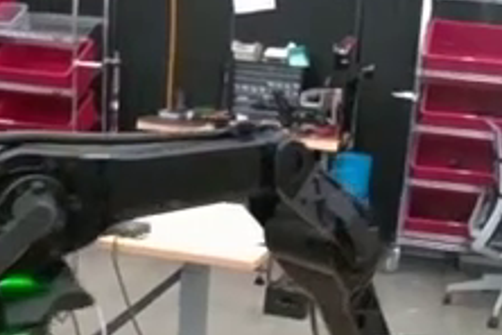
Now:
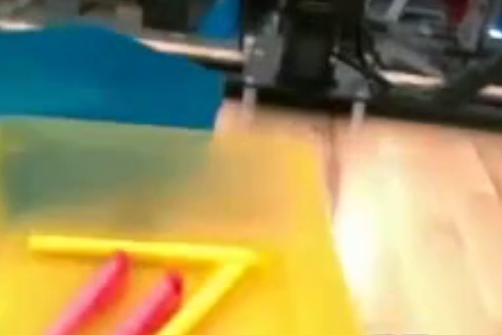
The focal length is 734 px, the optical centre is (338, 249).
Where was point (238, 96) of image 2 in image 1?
out of view
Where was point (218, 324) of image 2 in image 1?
out of view
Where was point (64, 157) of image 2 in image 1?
out of view
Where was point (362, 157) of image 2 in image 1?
out of view
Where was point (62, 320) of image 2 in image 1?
out of view
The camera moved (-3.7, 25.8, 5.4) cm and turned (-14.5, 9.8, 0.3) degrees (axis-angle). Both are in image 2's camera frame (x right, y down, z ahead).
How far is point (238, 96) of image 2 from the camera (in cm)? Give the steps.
Same point in image 1: out of view, so can't triangulate
Estimated depth ≈ 72.9 cm
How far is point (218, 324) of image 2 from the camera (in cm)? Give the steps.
Same point in image 1: out of view, so can't triangulate
Estimated depth ≈ 38.7 cm
